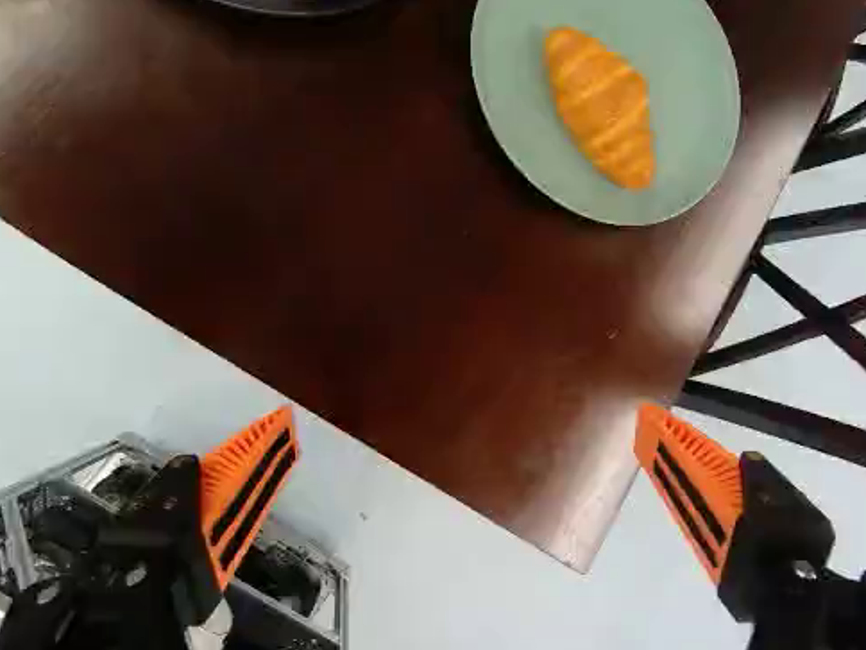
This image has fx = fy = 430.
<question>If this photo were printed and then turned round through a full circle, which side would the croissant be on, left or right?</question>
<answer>Right.</answer>
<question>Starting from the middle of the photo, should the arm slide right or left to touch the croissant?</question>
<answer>Right.</answer>
